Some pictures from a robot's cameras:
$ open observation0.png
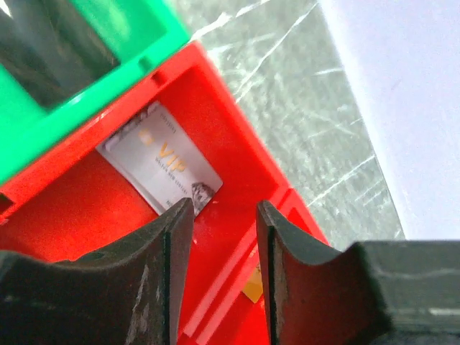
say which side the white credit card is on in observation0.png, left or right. left
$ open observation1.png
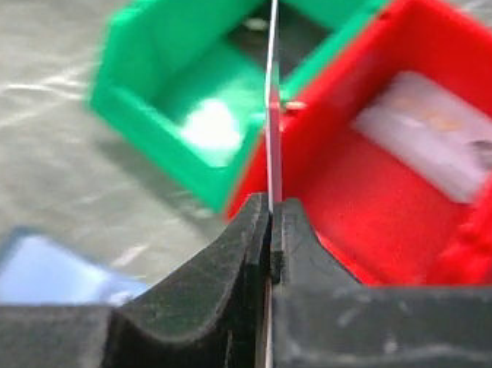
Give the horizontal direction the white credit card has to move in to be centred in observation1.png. left
